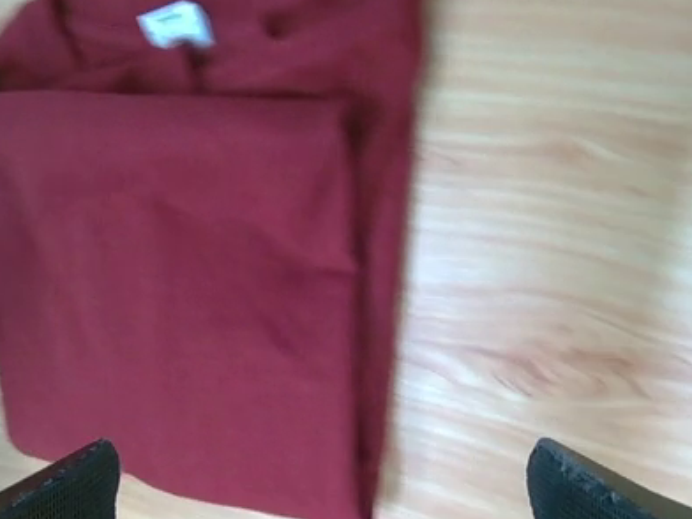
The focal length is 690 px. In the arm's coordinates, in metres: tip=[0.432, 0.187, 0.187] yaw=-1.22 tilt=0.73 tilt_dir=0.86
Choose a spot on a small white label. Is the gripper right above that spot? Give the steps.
Small white label: pixel (179, 22)
Where the gripper would land: (481, 326)
Error right in the image ≈ -0.134 m
Error up in the image ≈ 0.129 m
Image right, in the arm's axes = (cos(yaw), sin(yaw)) = (cos(-1.22), sin(-1.22)) = (0.344, -0.939)
Image up, in the arm's axes = (-sin(yaw), cos(yaw)) = (0.939, 0.344)
Move = error right × image right + error up × image up = -0.134 × (0.344, -0.939) + 0.129 × (0.939, 0.344) = (0.075, 0.170) m
New position = tip + move = (0.432, 0.187) + (0.075, 0.170) = (0.507, 0.357) m
Length of the move = √(0.075² + 0.170²) = 0.186 m
Lined up (within 0.02 m)? 0.186 ≥ 0.02, so no
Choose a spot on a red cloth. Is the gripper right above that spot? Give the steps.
Red cloth: pixel (186, 214)
Where the gripper would land: (481, 326)
Error right in the image ≈ -0.125 m
Error up in the image ≈ 0.047 m
Image right, in the arm's axes = (cos(yaw), sin(yaw)) = (cos(-1.22), sin(-1.22)) = (0.344, -0.939)
Image up, in the arm's axes = (-sin(yaw), cos(yaw)) = (0.939, 0.344)
Move = error right × image right + error up × image up = -0.125 × (0.344, -0.939) + 0.047 × (0.939, 0.344) = (0.001, 0.134) m
New position = tip + move = (0.432, 0.187) + (0.001, 0.134) = (0.433, 0.321) m
Length of the move = √(0.001² + 0.134²) = 0.134 m
Lined up (within 0.02 m)? 0.134 ≥ 0.02, so no
